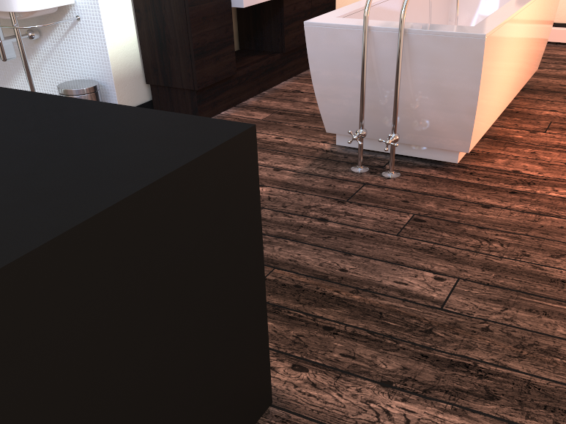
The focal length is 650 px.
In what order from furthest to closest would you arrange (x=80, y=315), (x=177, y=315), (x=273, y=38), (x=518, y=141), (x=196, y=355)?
(x=273, y=38)
(x=518, y=141)
(x=196, y=355)
(x=177, y=315)
(x=80, y=315)

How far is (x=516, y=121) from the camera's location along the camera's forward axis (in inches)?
146

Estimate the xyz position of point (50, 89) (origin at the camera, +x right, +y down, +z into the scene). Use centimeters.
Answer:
(-137, -72, 389)

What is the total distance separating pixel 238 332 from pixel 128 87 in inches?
104

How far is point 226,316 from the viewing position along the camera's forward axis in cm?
135

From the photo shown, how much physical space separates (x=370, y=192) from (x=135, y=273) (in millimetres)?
1944

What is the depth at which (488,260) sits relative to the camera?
2.31 meters

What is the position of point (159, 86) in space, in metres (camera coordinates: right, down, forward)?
(-0.71, -0.73, 3.83)

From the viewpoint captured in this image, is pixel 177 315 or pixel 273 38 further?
pixel 273 38

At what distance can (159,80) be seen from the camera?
3.79 metres

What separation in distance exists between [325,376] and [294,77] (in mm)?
3279

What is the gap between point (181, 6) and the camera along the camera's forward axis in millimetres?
3506

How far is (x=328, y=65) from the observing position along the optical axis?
3.03 metres

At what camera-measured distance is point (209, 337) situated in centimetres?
131

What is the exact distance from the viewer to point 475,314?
79.4 inches

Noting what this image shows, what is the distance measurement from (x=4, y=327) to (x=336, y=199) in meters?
2.09

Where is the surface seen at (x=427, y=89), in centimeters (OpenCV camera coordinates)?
(63, -53, 287)

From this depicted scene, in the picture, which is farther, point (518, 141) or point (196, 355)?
point (518, 141)

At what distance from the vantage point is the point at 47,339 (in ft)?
2.95

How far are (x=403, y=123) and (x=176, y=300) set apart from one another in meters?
2.12

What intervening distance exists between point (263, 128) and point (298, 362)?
6.85 feet

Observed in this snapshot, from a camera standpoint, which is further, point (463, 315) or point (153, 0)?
point (153, 0)

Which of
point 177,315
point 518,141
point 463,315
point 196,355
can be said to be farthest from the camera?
point 518,141
